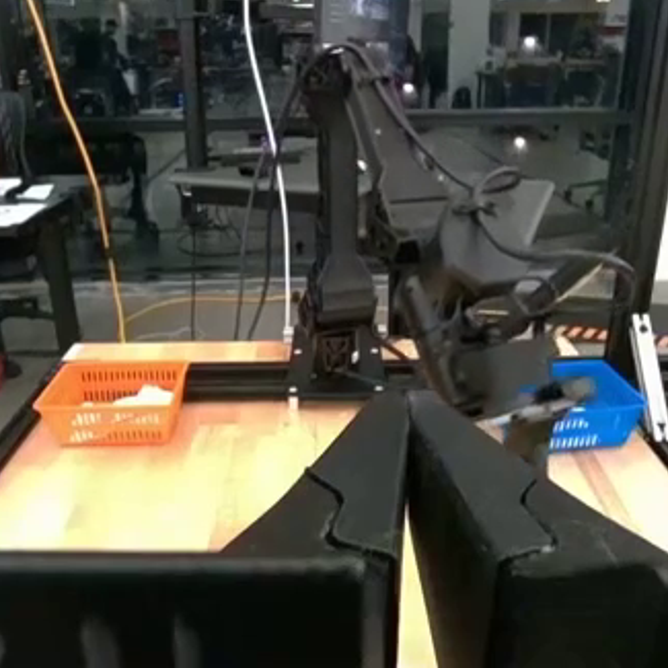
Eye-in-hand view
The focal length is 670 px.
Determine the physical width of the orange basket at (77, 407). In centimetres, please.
16.5
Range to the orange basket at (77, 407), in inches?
29.2
